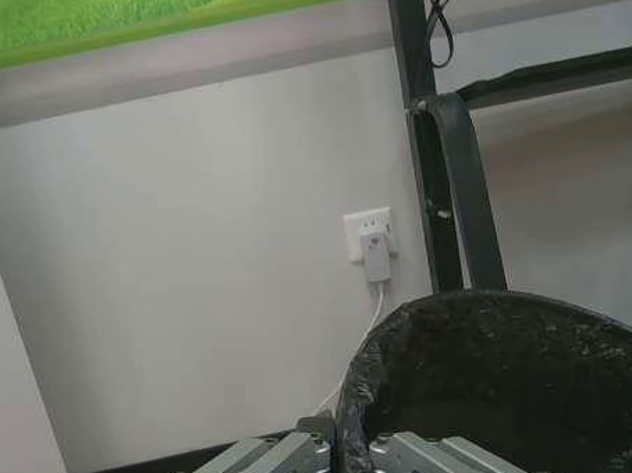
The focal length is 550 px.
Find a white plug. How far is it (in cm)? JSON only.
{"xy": [373, 238], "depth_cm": 93.6}
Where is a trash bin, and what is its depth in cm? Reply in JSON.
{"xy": [543, 380], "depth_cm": 28.8}
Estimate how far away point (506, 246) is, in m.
0.990
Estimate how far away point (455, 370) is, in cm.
27.6
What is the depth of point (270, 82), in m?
0.899
